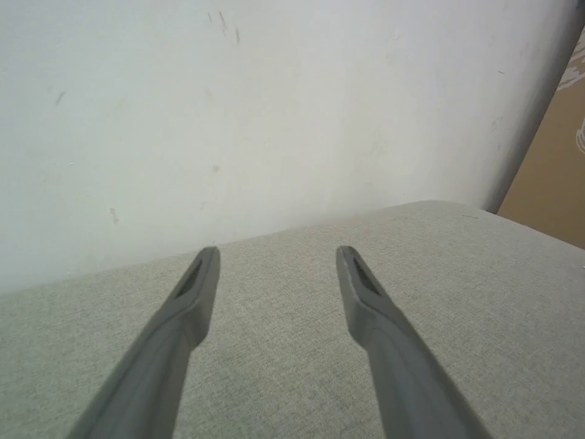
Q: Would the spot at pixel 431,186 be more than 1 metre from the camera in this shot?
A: No.
